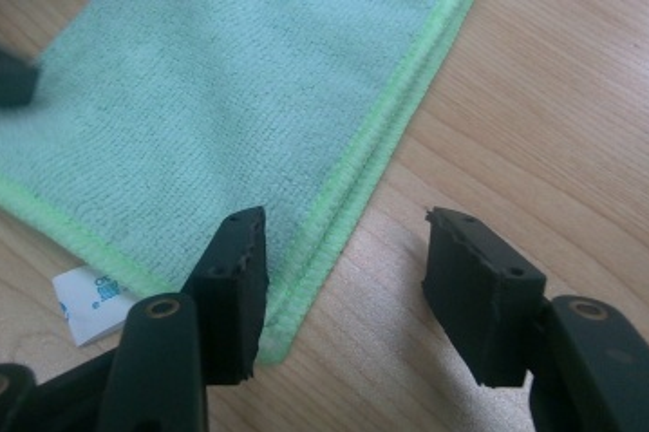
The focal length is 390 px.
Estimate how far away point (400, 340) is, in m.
0.104
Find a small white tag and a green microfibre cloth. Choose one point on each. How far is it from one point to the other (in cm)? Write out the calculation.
Small white tag: at (98, 302), depth ≈ 10.2 cm
Green microfibre cloth: at (217, 107), depth ≈ 11.6 cm
Offset across the image ≈ 6.1 cm
Depth offset = 11.6 - 10.2 = 1.4 cm
Total distance = sqrt(offset across the image^2 + depth offset^2) = sqrt(6.1^2 + 1.4^2) = 6.3 cm
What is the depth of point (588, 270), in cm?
11.0
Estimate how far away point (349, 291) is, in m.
0.109
